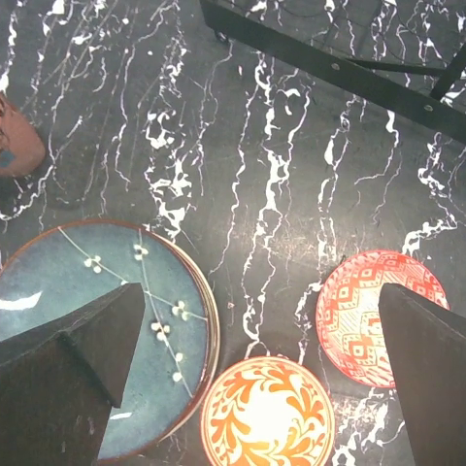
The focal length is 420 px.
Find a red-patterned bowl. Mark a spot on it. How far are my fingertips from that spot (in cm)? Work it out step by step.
Where the fingertips would meet: pixel (243, 287), depth ≈ 14.9 cm
Red-patterned bowl: pixel (266, 421), depth ≈ 39.8 cm
Ahead = object depth - fingertip depth = 39.8 - 14.9 = 24.9 cm
Right of the fingertips ≈ 0.8 cm
Down from the fingertips ≈ 15.7 cm
Total distance = √(ahead² + right² + down²) = √(24.9² + 0.8² + 15.7²) = 29.4 cm
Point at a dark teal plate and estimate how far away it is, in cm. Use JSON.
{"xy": [94, 254], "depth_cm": 39.4}
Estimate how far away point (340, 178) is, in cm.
44.0
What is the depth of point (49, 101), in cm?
46.1
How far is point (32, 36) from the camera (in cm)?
47.0
